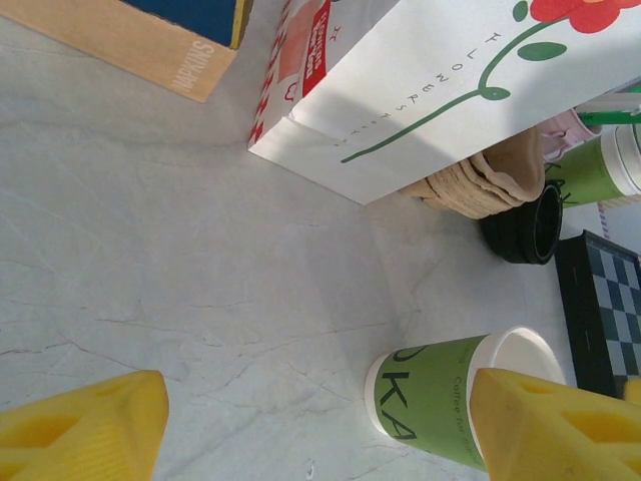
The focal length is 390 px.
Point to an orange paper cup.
no orange paper cup in this image
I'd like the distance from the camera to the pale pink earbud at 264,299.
not in frame
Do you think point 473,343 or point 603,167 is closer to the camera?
point 473,343
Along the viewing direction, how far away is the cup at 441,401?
around 22.6 centimeters
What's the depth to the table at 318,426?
around 26.1 centimeters
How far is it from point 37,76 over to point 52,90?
around 1.0 centimeters
